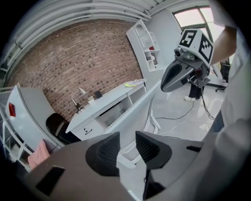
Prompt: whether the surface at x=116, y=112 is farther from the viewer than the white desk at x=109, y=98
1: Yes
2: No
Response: 1

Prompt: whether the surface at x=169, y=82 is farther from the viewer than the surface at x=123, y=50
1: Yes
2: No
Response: 2

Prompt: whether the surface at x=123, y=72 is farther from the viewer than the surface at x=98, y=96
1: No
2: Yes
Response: 2

